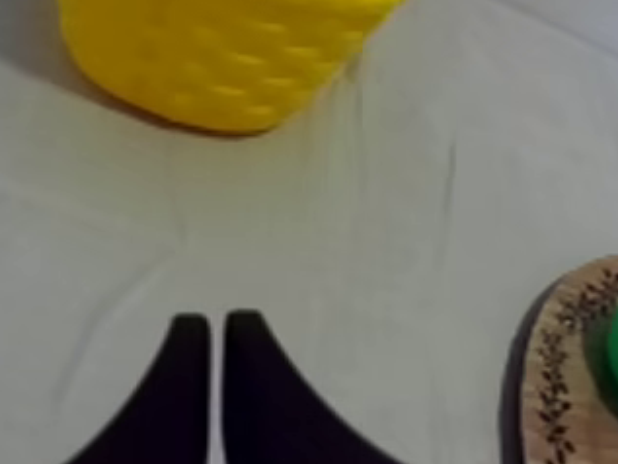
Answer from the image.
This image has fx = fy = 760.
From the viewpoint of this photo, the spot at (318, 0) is 0.352 meters away.
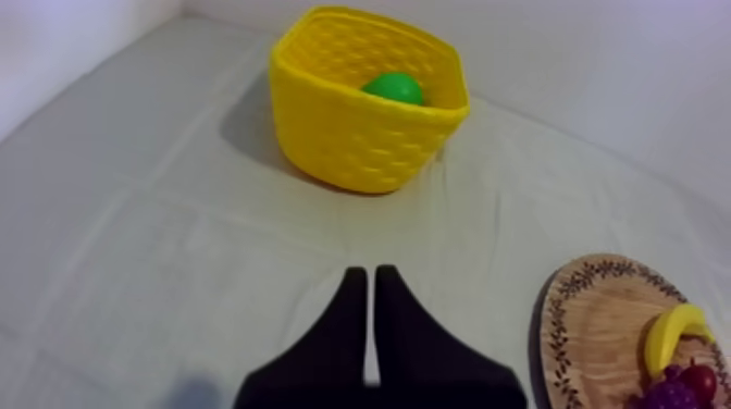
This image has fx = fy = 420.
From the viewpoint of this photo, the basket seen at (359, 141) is 0.377 meters away.
